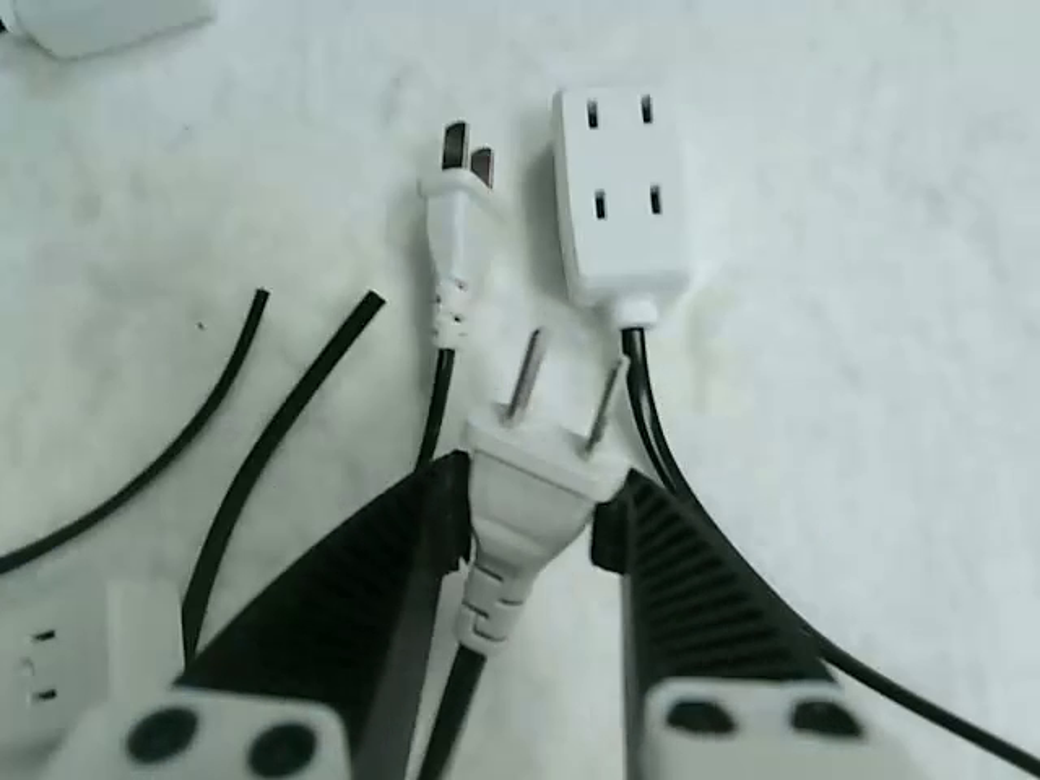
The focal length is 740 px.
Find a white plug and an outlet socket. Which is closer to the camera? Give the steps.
White plug: pixel (524, 463), depth ≈ 12.1 cm
Outlet socket: pixel (619, 202), depth ≈ 15.9 cm
Depths: 12.1 < 15.9
Closer to the camera: white plug
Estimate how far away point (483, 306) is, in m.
0.179
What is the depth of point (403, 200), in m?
0.187
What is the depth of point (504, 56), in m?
0.191
